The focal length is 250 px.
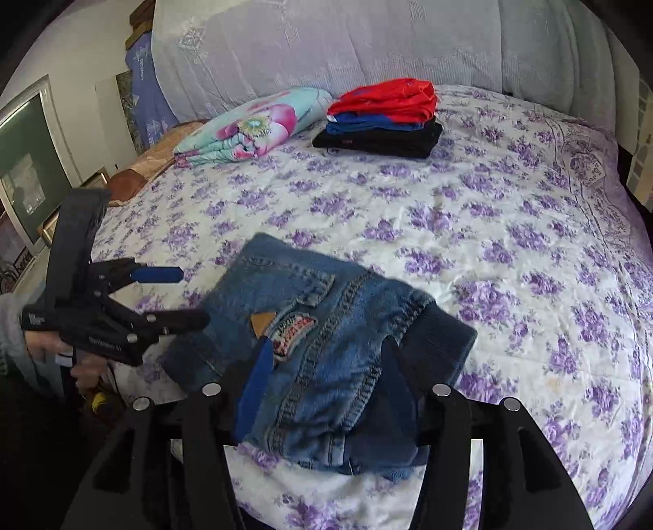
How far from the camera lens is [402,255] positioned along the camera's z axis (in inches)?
11.37

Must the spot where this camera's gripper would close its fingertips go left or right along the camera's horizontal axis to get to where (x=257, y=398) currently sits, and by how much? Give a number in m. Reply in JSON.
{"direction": "left", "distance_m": 0.028}

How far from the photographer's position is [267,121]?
556 mm

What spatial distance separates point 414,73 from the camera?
545mm

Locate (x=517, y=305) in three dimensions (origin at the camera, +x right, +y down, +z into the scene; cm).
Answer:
(20.3, 3.0, 21.2)

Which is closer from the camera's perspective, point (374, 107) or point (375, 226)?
point (375, 226)

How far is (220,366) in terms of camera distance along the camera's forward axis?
0.174 meters

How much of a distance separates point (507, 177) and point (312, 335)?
1.679 ft

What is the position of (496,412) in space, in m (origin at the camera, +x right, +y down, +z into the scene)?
(0.056, 0.045, 0.061)

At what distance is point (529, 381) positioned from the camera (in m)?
0.156

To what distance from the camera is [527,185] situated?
1.232 ft

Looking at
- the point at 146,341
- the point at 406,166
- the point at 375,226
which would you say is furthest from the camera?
the point at 406,166

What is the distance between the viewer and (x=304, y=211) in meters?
0.390

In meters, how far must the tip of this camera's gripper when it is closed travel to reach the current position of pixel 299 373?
0.036

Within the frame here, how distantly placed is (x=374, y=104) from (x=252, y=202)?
1.031 ft

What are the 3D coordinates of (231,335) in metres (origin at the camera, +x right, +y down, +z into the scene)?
(-0.077, 0.046, 0.188)

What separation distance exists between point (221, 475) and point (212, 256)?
349mm

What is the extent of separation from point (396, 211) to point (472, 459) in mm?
322

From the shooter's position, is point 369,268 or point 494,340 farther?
point 369,268

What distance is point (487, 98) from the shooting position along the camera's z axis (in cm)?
47.5

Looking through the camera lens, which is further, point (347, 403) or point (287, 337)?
point (287, 337)

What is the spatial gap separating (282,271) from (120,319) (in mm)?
136

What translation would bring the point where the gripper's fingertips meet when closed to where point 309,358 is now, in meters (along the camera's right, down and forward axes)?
(-0.013, 0.015, 0.025)

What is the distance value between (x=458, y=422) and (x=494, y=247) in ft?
0.973

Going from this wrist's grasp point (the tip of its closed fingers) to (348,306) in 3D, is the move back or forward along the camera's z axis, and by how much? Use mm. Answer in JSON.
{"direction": "forward", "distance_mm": 43}

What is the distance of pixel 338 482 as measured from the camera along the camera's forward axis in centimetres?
13.8

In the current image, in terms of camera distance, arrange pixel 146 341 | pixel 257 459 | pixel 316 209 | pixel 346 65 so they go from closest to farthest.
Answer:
1. pixel 146 341
2. pixel 257 459
3. pixel 316 209
4. pixel 346 65
